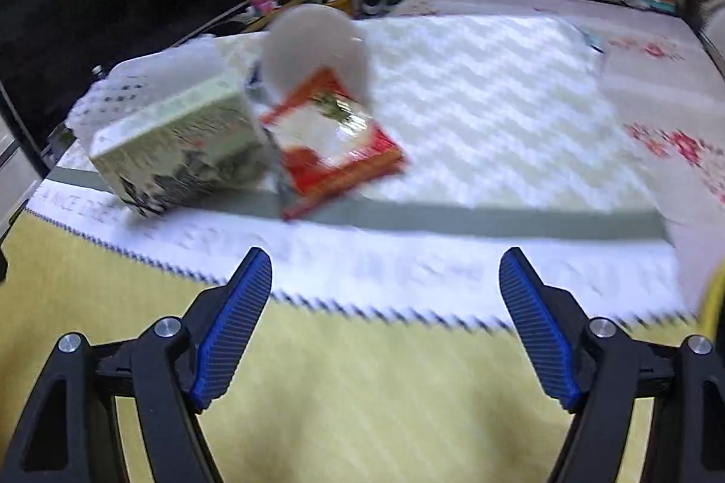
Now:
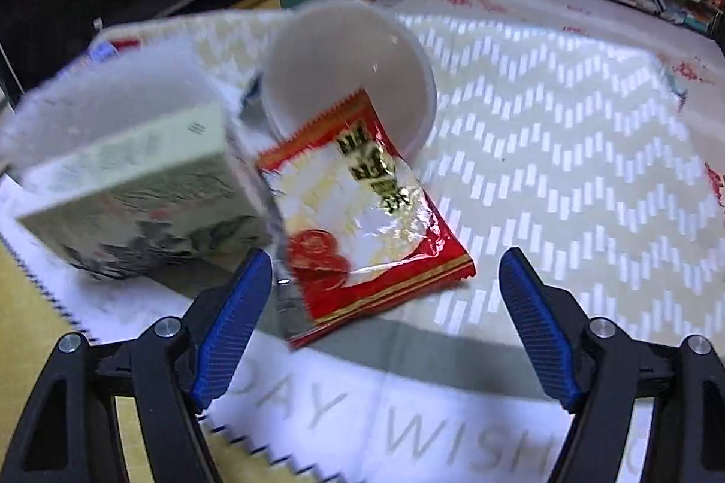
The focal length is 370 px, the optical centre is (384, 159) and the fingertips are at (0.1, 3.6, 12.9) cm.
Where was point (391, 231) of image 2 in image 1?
[351, 141]
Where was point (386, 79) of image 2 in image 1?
[345, 60]
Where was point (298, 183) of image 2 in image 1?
[288, 126]
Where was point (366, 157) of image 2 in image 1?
[332, 105]
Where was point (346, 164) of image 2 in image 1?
[319, 111]
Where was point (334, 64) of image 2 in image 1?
[308, 55]
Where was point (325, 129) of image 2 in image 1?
[304, 93]
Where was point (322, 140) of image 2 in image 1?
[302, 100]
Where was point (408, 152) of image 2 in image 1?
[360, 99]
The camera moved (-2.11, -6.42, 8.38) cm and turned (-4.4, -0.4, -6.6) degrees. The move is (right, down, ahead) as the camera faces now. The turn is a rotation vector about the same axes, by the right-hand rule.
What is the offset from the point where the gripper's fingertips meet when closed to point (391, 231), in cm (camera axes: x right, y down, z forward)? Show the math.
Same point in image 1: (351, 141)
Lens distortion: small
Corrected for the turn = (351, 141) rotated by (4.4, 0.4, 6.6) degrees = (357, 109)
Shift in y = 109 − 231 = -122 px
Pixels from centre = 109 − 159 = -50 px
Depth = (focal length × move down − pixels from centre × move ahead) ÷ shift = (370 × (-6.42) − (-50) × 8.38) ÷ (-122) = (-2375.4 − (-419)) ÷ (-122) = -1956.4 ÷ (-122) = 16.0 cm
Right of the camera = (x − centre x) × depth ÷ focal length = (391 − 384) × 16.0 ÷ 370 = 0.3 cm
Down from the camera = (y − centre y) × depth ÷ focal length = (231 − 159) × 16.0 ÷ 370 = 3.1 cm
From the fingertips = (right, down, depth) − fingertips = (0.3, 3.1, 16.0) − (0.1, 3.6, 12.9) = (0.2, -0.5, 3.1) cm
Between the fingers? no
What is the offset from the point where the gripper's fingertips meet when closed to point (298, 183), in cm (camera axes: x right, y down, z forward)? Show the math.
Same point in image 1: (288, 126)
Lens distortion: small
Corrected for the turn = (288, 126) rotated by (4.4, 0.4, 6.6) degrees = (296, 86)
Shift in y = 86 − 183 = -97 px
Pixels from centre = 86 − 159 = -73 px
Depth = (focal length × move down − pixels from centre × move ahead) ÷ shift = (370 × (-6.42) − (-73) × 8.38) ÷ (-97) = (-2375.4 − (-611.74)) ÷ (-97) = -1763.66 ÷ (-97) = 18.2 cm
Right of the camera ≈ -4.4 cm
Down from the camera ≈ 1.2 cm
From the fingertips = (right, down, depth) − fingertips = (-4.4, 1.2, 18.2) − (0.1, 3.6, 12.9) = (-4.5, -2.4, 5.3) cm
Between the fingers? no
